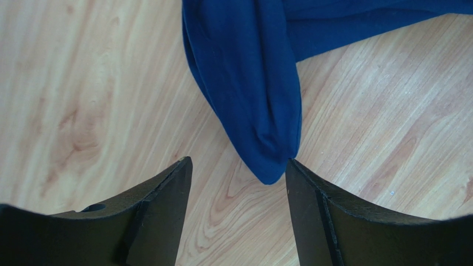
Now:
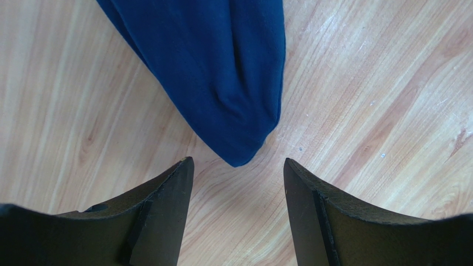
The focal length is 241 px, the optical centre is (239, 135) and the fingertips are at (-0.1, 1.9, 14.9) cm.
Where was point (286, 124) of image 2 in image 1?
[306, 158]
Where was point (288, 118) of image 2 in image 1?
[307, 154]
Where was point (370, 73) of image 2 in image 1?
[372, 125]
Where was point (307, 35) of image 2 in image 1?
[320, 97]
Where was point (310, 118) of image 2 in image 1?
[325, 155]
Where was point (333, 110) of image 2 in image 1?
[343, 150]
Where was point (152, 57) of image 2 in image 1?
[215, 99]
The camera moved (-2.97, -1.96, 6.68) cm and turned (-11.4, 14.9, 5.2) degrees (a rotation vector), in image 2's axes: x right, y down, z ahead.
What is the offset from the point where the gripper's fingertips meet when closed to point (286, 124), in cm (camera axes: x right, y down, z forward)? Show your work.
Match in image 1: (306, 158)
Lens distortion: small
With the camera's turn undone = (306, 158) rotated by (11.4, -14.9, -5.2) degrees = (241, 107)
Shift in x = 241 − 286 = -45 px
Pixels from centre = 241 − 239 = 2 px
Depth = (focal length × move right − pixels from centre × move ahead) ÷ shift = (241 × (-2.97) − 2 × 6.68) ÷ (-45) = (-715.77 − 13.36) ÷ (-45) = -729.13 ÷ (-45) = 16.2 cm
Right of the camera = (x − centre x) × depth ÷ focal length = (286 − 239) × 16.2 ÷ 241 = 3.2 cm
Down from the camera = (y − centre y) × depth ÷ focal length = (124 − 135) × 16.2 ÷ 241 = -0.7 cm
From the fingertips = (right, down, depth) − fingertips = (3.2, -0.7, 16.2) − (-0.1, 1.9, 14.9) = (3.3, -2.6, 1.3) cm
Is that point where the fingertips would close? no
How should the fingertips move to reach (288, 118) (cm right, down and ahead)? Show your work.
Match in image 1: (307, 154)
Lens distortion: small
With the camera's turn undone = (307, 154) rotated by (11.4, -14.9, -5.2) degrees = (242, 103)
Shift in x = 242 − 288 = -46 px
Pixels from centre = 242 − 239 = 3 px
Depth = (focal length × move right − pixels from centre × move ahead) ÷ shift = (241 × (-2.97) − 3 × 6.68) ÷ (-46) = (-715.77 − 20.04) ÷ (-46) = -735.81 ÷ (-46) = 16.0 cm
Right of the camera = (x − centre x) × depth ÷ focal length = (288 − 239) × 16.0 ÷ 241 = 3.3 cm
Down from the camera = (y − centre y) × depth ÷ focal length = (118 − 135) × 16.0 ÷ 241 = -1.1 cm
From the fingertips = (right, down, depth) − fingertips = (3.3, -1.1, 16.0) − (-0.1, 1.9, 14.9) = (3.4, -3.0, 1.1) cm
Is that point where the fingertips would close? no
